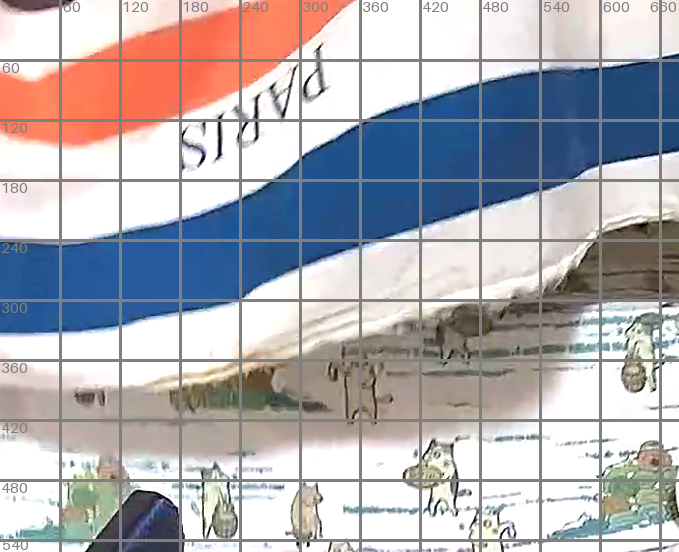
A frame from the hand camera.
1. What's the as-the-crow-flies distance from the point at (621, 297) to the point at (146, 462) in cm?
36.9 cm
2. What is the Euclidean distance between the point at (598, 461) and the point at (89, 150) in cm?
41.6 cm
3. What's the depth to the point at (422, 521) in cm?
40.1 cm
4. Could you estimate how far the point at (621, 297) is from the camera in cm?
44.3 cm
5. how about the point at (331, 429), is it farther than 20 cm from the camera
yes
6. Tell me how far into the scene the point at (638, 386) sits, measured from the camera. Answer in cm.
40.1 cm
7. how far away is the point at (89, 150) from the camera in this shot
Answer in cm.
41.7 cm
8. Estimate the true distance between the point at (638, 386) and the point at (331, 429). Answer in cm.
21.4 cm
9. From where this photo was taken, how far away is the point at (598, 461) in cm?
40.4 cm
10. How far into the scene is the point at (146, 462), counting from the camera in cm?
43.0 cm
